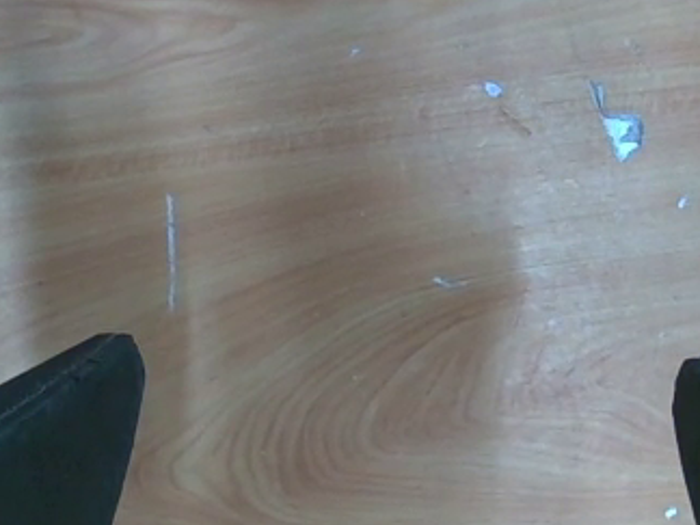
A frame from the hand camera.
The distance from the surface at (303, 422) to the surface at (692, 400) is 8.4 cm.
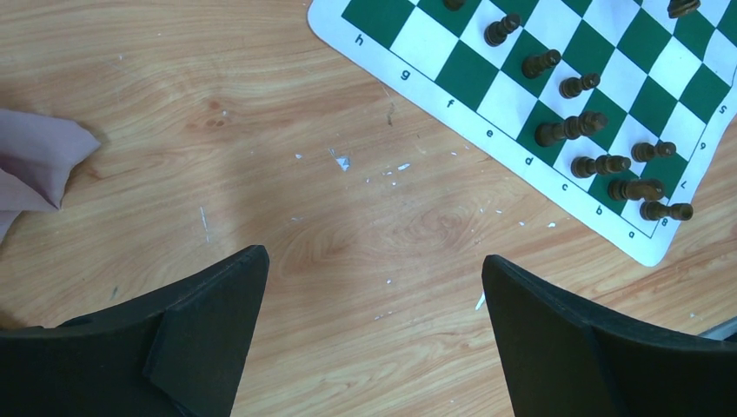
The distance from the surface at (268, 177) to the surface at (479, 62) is 16.7 cm.
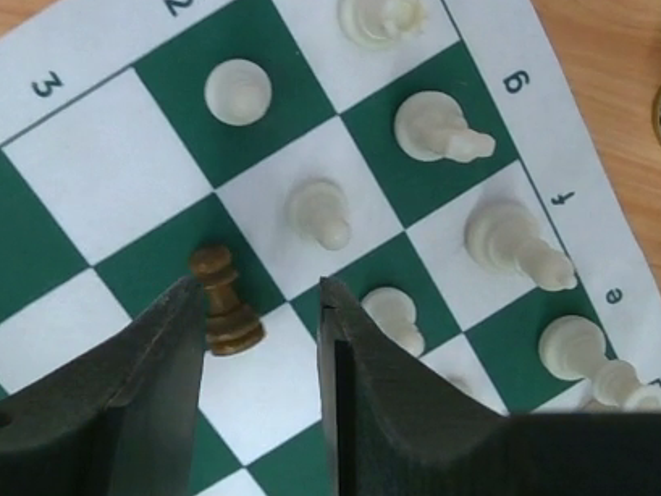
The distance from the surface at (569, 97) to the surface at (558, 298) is 5.9 cm.
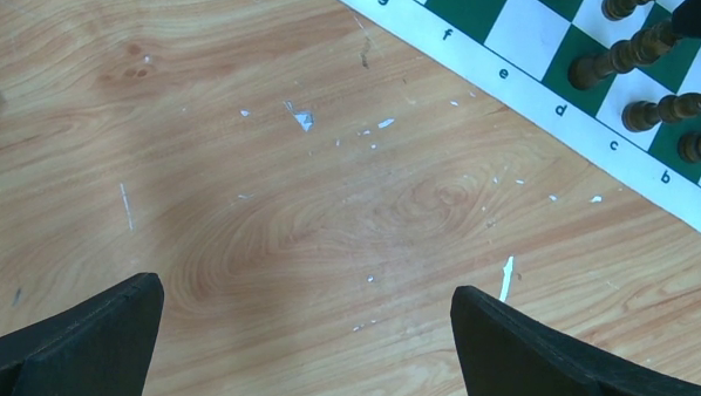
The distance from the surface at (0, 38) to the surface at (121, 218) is 9.7 cm.
